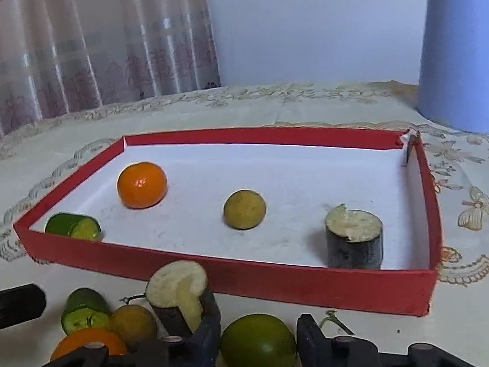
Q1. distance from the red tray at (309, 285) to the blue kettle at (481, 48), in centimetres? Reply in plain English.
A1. The actual distance between the red tray at (309, 285) and the blue kettle at (481, 48) is close to 39.5 centimetres.

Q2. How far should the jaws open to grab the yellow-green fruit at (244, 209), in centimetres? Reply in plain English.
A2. The yellow-green fruit at (244, 209) is approximately 3.2 centimetres in width.

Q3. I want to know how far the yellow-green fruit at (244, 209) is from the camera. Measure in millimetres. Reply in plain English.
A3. Along the camera's viewing axis, the yellow-green fruit at (244, 209) is 255 millimetres out.

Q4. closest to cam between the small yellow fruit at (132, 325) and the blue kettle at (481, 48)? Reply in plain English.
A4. In the depth comparison of the small yellow fruit at (132, 325) and the blue kettle at (481, 48), the closer one is the small yellow fruit.

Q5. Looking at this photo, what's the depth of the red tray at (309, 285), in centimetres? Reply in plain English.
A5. The camera is separated from the red tray at (309, 285) by 18.8 centimetres.

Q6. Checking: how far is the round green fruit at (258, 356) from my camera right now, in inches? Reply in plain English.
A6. Seen from the camera, the round green fruit at (258, 356) lies at a depth of 5.2 inches.

